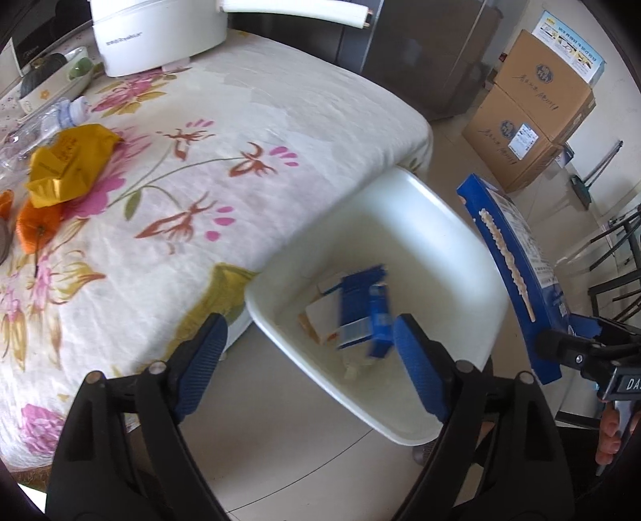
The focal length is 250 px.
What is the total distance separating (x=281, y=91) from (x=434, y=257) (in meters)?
0.270

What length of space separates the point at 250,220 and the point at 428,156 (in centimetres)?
24.0

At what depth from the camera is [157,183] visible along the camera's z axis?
14.7 cm

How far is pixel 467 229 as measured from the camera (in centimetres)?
23.3

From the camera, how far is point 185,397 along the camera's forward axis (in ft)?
0.208

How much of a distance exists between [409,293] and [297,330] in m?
0.188

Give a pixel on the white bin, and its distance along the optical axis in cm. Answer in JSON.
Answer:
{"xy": [473, 257], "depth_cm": 24.4}

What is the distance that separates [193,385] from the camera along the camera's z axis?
0.070m

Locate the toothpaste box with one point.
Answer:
(363,315)

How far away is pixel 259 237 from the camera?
0.138 m

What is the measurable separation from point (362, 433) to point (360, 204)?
40.0 centimetres

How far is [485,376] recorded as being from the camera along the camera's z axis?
60mm

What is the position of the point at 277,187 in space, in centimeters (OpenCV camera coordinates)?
(-2.1, -4.2, 15.6)

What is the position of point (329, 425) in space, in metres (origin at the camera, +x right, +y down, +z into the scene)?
(0.035, 0.306, 0.355)

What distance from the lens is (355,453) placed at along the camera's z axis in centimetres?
33.7

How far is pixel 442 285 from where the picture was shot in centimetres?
30.7

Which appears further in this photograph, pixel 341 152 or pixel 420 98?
pixel 420 98

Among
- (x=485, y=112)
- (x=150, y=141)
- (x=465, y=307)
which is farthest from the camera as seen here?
(x=485, y=112)

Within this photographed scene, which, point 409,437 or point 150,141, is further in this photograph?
point 150,141
